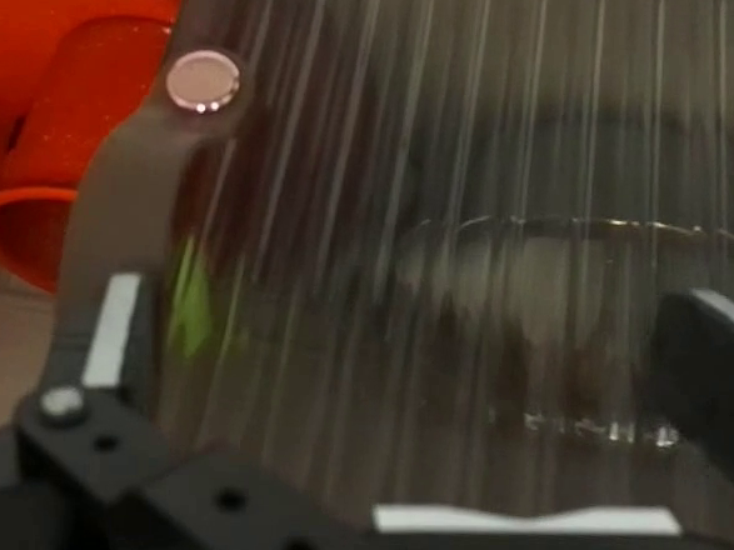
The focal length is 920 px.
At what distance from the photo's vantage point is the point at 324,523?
0.300 ft

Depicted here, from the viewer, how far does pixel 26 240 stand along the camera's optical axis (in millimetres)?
331

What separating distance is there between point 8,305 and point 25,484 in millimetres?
414

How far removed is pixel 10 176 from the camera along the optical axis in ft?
0.977

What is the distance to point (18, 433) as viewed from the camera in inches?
4.34

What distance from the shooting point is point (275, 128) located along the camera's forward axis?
0.193 m

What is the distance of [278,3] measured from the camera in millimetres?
209

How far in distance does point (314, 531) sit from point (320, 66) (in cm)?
13.2

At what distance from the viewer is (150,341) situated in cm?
13.5

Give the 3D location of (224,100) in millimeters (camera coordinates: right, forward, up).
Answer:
(-30, 190, 37)

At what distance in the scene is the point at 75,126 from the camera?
30.0 centimetres

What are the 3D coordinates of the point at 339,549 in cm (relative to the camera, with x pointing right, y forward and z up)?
(-0.3, 8.8, -2.5)

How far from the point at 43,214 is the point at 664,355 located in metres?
0.222

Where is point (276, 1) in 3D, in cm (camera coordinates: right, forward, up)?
(-2.1, 21.0, 6.4)

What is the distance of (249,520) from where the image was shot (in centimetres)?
9.0
